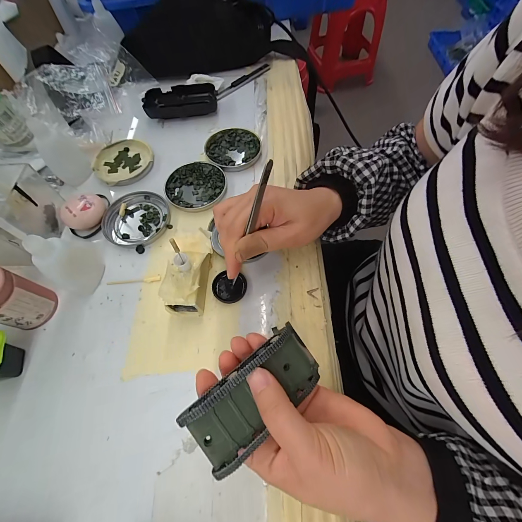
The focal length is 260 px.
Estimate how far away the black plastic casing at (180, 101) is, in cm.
40.3
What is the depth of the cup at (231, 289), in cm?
27.3
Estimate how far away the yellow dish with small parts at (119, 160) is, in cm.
36.1
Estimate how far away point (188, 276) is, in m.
0.248
